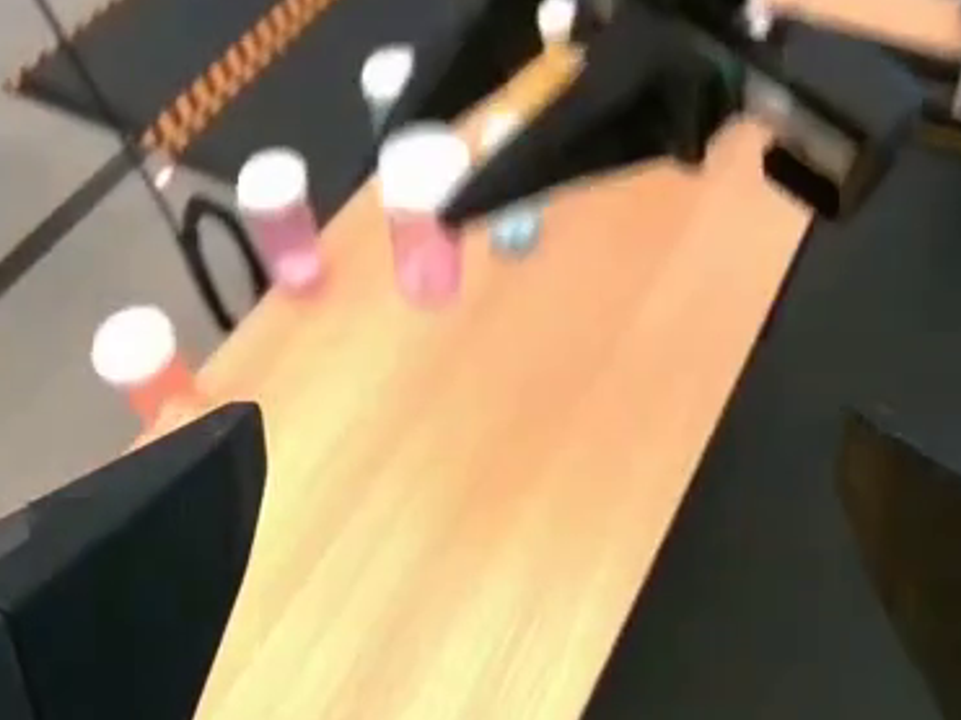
<question>If the pink bottle seen at (273, 185) and the white cap seen at (423, 154) were swept leftward together in the camera's view, which of the white cap seen at (423, 154) or the pink bottle seen at (273, 185) would be at the back, liable to be bumped from behind?</question>
<answer>the white cap</answer>
<question>If a robot told to pick up whichever of the white cap seen at (423, 154) or the pink bottle seen at (273, 185) is on the right grabbed the wrong one, which did it grab?</question>
<answer>the pink bottle</answer>
